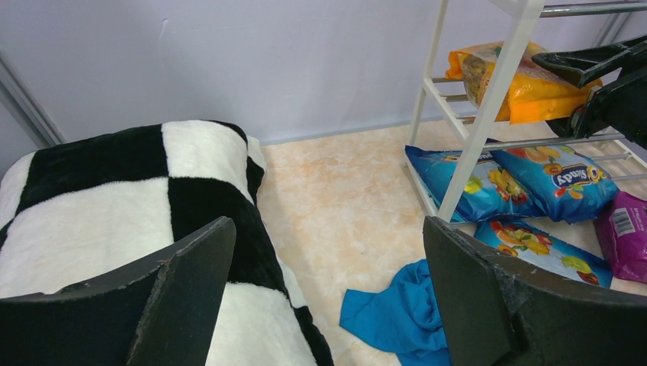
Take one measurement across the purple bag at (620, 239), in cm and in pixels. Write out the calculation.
Physical span ≈ 13.6 cm
Opposite edges: (620, 192), (620, 277)
Span in the image = 277 - 192 = 85 px
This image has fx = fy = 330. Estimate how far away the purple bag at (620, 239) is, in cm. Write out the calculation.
Depth = focal length * physical span / span in the image = 330 * 13.6 / 85 = 52.8 cm
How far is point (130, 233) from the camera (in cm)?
31.0
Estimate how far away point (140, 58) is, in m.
0.556
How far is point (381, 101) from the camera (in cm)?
74.5
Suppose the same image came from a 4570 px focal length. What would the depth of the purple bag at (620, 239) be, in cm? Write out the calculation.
Depth = focal length * physical span / span in the image = 4570 * 13.6 / 85 = 731.2 cm
